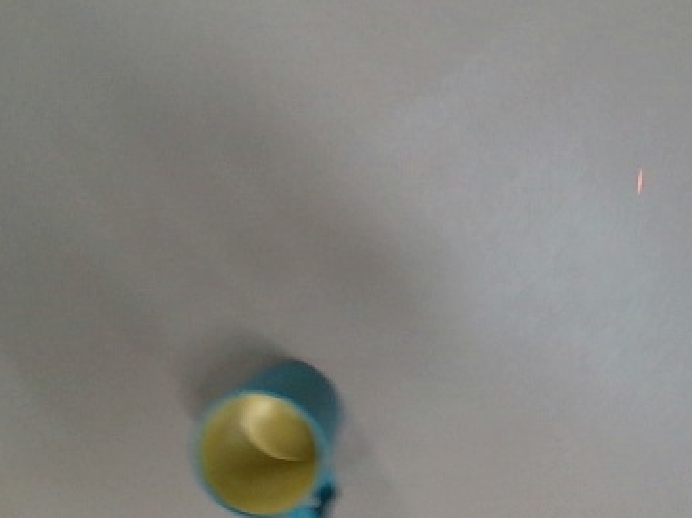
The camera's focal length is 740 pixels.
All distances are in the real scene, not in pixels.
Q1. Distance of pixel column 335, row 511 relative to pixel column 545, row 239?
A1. about 10 inches

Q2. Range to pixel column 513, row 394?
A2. about 20 inches

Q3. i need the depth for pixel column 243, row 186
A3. about 21 inches

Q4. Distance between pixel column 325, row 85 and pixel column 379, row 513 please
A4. about 12 inches

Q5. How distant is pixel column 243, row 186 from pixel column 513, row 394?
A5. about 9 inches

